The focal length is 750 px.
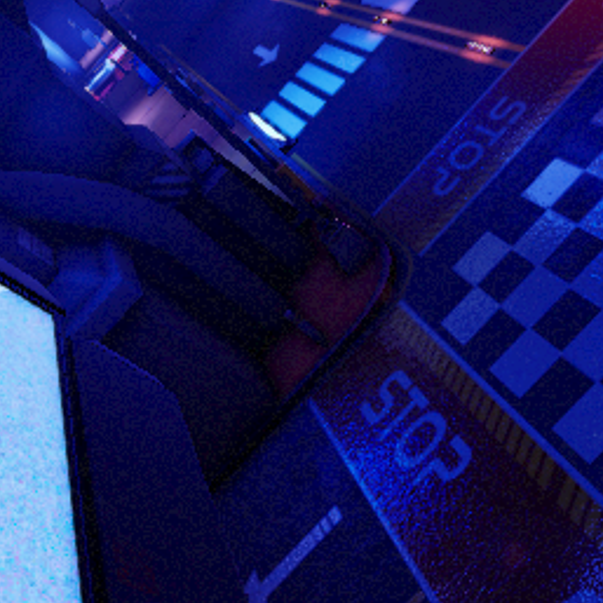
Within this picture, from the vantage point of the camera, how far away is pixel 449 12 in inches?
817

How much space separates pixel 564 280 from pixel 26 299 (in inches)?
348

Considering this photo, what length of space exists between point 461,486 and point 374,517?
5.45ft

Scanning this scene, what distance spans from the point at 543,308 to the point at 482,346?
1.18 meters

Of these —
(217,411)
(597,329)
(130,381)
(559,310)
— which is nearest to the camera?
(130,381)

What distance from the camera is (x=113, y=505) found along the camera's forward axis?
333 centimetres

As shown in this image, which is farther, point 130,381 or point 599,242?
point 599,242

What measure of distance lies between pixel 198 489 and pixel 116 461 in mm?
546

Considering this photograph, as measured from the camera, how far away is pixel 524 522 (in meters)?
9.35

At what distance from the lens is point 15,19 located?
15.6 metres

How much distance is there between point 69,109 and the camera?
16117 mm

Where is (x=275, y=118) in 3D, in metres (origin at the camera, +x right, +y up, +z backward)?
(-0.57, 5.61, -25.43)

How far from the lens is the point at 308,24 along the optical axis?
28.7 metres

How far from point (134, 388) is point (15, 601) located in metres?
2.24

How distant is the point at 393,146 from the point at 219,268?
565cm

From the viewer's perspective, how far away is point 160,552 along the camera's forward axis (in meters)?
3.25

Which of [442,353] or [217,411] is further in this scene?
[217,411]

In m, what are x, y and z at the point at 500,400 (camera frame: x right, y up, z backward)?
(3.05, -1.51, -11.01)

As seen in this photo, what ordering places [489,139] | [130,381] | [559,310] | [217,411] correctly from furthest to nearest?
[489,139], [217,411], [559,310], [130,381]

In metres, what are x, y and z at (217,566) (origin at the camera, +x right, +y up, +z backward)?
(-0.38, -1.24, -3.47)

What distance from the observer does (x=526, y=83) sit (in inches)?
626

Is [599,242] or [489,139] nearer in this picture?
[599,242]

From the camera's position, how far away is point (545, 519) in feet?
30.0
